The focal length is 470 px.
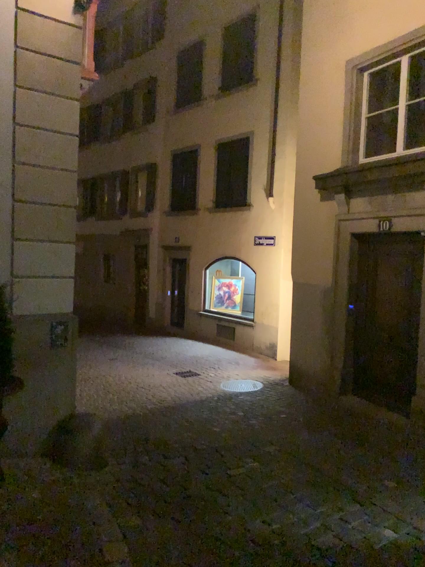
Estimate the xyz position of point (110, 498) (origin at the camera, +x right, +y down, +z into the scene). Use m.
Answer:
(-0.76, 1.67, 3.56)

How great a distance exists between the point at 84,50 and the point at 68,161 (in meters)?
0.99

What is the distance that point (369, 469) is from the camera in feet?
13.7

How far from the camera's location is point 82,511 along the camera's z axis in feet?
10.8

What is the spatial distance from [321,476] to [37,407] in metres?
2.50

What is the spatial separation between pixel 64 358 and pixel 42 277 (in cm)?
78

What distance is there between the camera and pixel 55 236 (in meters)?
4.16

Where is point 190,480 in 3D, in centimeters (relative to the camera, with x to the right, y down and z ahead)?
(-18, 170, 394)

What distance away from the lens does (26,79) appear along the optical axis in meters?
3.90

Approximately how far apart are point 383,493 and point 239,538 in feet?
4.47

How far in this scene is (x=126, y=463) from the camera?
4277 mm

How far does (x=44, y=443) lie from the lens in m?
4.11

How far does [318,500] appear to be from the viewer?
3.62 m

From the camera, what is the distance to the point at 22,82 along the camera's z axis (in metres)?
3.88

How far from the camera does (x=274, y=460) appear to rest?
4375mm

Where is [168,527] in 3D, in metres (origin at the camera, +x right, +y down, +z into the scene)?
(-0.29, 1.69, 3.18)
